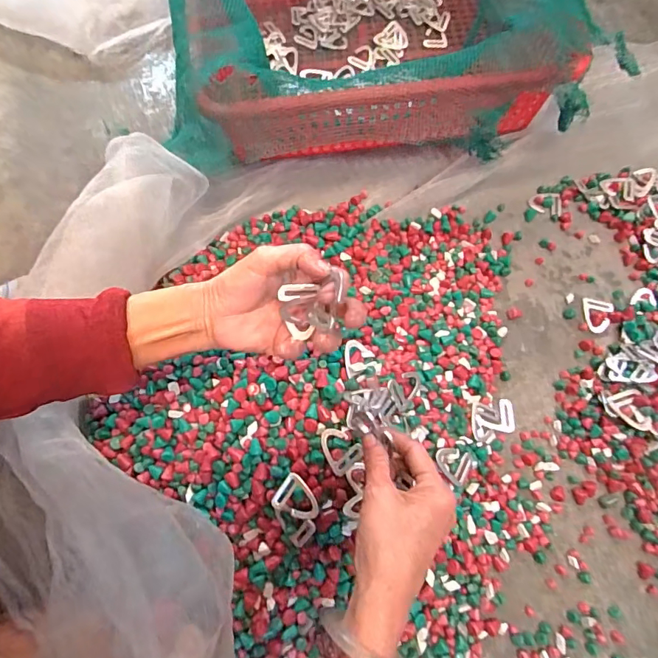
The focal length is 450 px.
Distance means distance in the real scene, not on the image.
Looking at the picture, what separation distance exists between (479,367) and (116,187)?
438mm

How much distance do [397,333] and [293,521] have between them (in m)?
0.229

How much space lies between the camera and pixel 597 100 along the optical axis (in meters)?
0.638

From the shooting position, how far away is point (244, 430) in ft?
1.521

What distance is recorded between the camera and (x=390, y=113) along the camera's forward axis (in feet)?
1.850

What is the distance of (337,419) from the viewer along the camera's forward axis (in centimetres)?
46.0

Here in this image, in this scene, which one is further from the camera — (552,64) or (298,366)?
(552,64)

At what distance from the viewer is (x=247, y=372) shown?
477mm

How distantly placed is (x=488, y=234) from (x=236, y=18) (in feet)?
1.351

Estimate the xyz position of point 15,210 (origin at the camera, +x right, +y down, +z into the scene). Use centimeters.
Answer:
(-43.0, -16.2, 62.0)

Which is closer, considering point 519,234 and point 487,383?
point 487,383

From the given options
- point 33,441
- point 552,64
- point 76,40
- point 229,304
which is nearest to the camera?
point 229,304

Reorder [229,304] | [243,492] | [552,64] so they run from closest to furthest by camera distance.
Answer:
1. [229,304]
2. [243,492]
3. [552,64]

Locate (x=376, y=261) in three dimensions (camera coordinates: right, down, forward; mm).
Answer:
(59, -84, 566)

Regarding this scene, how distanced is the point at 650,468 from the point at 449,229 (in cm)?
35.3

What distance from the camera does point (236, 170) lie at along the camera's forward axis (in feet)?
2.059

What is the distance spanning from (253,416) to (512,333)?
12.84 inches

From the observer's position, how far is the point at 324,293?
0.317 meters

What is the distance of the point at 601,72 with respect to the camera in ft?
2.189

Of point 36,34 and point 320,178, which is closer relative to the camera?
point 320,178

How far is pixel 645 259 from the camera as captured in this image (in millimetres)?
578

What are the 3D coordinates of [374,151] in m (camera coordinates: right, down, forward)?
(0.064, -0.251, 0.639)

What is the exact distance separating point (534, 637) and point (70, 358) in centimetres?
50.7
